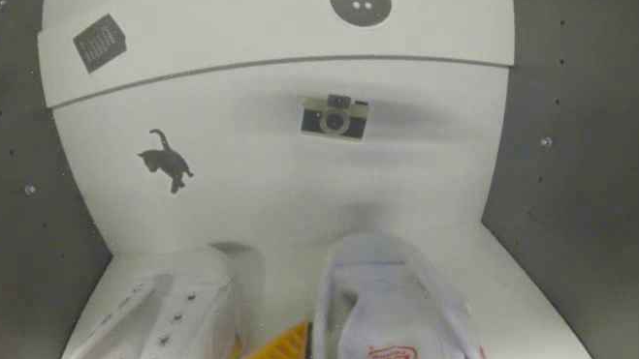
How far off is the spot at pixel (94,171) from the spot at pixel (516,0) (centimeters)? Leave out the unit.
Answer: 35.5
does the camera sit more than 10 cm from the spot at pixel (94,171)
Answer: Yes.
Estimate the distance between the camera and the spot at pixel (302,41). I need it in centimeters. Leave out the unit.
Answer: 17.7
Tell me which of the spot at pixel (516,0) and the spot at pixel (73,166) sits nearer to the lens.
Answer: spot at pixel (516,0)
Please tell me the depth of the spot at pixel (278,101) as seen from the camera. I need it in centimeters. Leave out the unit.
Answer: 19.6
